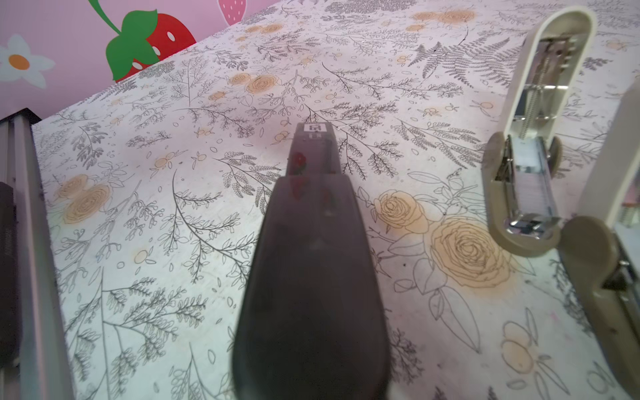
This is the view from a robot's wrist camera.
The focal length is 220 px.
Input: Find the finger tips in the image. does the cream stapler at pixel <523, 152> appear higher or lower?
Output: In the image, the cream stapler at pixel <523, 152> appears higher than the finger tips.
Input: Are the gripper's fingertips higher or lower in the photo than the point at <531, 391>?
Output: In the photo, the gripper's fingertips appear higher than the point at <531, 391>.
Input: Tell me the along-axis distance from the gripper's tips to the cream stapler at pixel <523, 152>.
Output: 5.7 cm more.
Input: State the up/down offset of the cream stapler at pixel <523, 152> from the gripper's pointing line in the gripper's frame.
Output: 5.1 cm up in the wrist view.
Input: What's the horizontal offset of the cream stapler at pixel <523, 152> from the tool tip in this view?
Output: That's 11.6 cm right.
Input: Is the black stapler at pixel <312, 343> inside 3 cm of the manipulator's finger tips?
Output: No
